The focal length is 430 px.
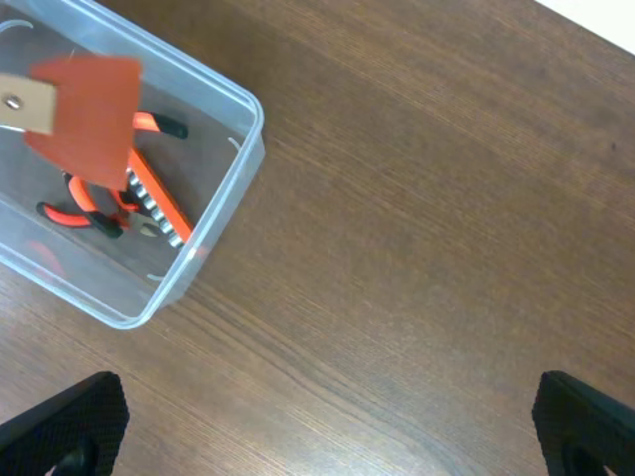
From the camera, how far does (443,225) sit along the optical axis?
0.391 metres

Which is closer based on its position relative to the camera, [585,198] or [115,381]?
[115,381]

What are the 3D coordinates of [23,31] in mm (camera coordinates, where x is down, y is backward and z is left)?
(-197, -407, 279)

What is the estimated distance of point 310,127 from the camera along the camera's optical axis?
399mm

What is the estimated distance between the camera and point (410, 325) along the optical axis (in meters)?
0.385

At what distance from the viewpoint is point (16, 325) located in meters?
0.389

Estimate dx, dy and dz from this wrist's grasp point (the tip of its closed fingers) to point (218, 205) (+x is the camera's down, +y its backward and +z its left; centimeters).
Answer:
(-5.7, -20.1, 6.9)

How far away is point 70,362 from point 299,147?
0.284 m

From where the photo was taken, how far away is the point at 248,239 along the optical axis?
392 mm

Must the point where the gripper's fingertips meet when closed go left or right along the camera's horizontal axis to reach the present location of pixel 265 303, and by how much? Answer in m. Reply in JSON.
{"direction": "left", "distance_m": 0.048}

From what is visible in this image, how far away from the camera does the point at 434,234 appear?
0.391 m

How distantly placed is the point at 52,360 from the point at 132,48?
0.917 ft

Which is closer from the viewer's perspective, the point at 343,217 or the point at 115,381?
the point at 115,381

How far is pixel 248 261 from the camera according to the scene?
390 mm

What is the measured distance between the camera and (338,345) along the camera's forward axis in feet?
1.261

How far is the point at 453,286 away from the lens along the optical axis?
0.387 m

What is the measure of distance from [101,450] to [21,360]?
379 millimetres

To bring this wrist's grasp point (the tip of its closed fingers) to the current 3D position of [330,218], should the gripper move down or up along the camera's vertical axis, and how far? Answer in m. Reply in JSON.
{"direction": "up", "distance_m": 0.052}

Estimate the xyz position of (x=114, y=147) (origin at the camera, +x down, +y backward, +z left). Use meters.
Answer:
(-0.054, -0.256, 0.120)

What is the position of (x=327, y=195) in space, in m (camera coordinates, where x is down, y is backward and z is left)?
(-0.039, -0.394, -0.009)

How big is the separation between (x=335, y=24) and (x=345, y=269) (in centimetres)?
23.2

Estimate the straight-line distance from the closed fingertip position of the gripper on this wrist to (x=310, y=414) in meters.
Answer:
0.311

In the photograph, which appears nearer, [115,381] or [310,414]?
[115,381]

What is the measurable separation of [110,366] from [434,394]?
0.955 ft

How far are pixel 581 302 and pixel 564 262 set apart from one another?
39 mm
